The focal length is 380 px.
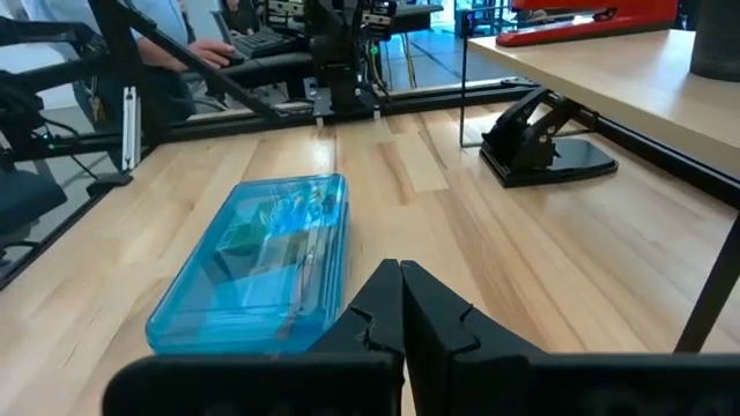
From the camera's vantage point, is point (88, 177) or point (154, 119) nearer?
point (88, 177)

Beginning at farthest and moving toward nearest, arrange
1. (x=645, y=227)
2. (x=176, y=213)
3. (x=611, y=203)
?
(x=176, y=213) → (x=611, y=203) → (x=645, y=227)

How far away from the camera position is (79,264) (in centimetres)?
39.0

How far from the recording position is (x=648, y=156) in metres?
0.462

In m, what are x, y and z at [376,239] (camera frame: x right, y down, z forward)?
(0.010, 0.029, 0.375)

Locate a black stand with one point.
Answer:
[544, 143]

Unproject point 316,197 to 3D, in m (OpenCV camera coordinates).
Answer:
(-0.046, -0.012, 0.346)

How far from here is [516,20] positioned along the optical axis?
0.429 m

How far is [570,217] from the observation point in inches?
14.74

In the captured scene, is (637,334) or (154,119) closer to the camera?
(637,334)

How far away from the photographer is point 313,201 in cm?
34.1

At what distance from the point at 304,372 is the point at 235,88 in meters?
0.717

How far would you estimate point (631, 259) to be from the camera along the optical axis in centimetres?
31.4

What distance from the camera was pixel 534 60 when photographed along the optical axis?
0.332m

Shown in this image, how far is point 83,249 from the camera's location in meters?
0.414

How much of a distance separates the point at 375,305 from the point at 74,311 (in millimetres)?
368

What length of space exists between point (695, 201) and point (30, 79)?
39.27 inches

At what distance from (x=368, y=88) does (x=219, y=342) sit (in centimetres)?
58.3
